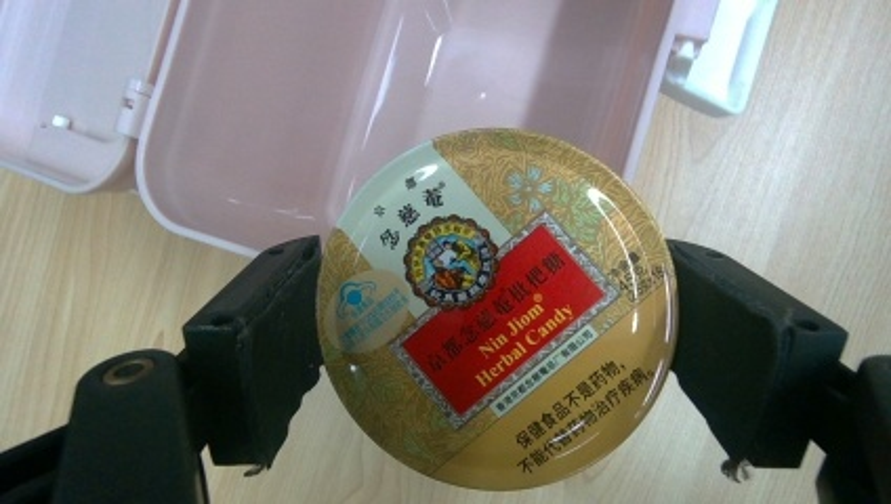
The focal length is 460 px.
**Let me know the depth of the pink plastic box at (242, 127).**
195 mm.

